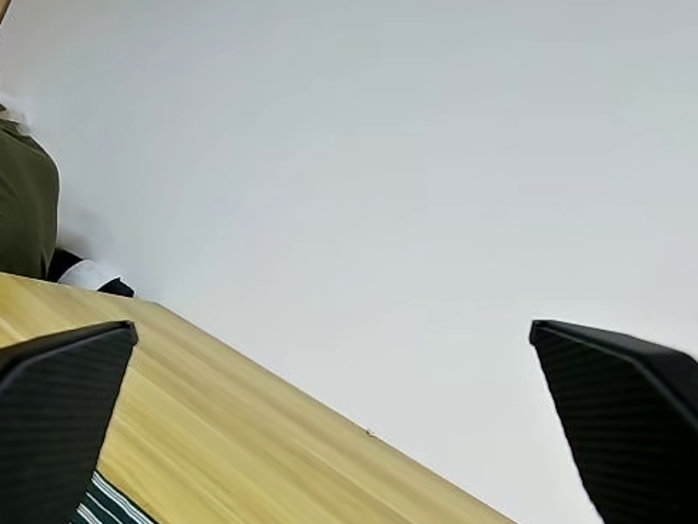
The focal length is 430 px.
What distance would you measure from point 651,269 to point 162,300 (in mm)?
1062

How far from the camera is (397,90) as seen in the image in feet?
3.081

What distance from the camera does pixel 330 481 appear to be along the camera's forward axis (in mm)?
573

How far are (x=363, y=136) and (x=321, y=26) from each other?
1.046 ft

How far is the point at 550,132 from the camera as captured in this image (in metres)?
0.795

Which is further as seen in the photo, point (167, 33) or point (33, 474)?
point (167, 33)

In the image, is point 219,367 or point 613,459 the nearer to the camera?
point 613,459

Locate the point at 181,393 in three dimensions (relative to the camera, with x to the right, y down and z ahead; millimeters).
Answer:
(-256, 202, 647)

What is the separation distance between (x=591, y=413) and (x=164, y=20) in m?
1.543

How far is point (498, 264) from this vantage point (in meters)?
0.780

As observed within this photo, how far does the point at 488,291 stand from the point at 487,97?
374mm

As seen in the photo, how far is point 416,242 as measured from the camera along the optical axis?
2.802 feet

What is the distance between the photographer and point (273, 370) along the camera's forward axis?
937mm

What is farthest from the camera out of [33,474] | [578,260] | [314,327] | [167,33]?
[167,33]

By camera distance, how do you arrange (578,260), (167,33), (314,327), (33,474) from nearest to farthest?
(33,474), (578,260), (314,327), (167,33)

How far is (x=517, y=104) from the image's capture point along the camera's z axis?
0.830 m

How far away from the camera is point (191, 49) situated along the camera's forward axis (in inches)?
48.68

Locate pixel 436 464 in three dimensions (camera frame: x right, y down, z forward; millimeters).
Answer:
(155, 362, 757)

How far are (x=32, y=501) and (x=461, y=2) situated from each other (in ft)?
3.481

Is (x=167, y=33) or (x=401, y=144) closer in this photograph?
(x=401, y=144)

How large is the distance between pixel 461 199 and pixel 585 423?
0.787 metres

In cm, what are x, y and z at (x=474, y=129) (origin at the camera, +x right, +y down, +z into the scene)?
(23.9, -25.1, 85.3)

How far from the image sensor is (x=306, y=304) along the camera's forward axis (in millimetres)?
933
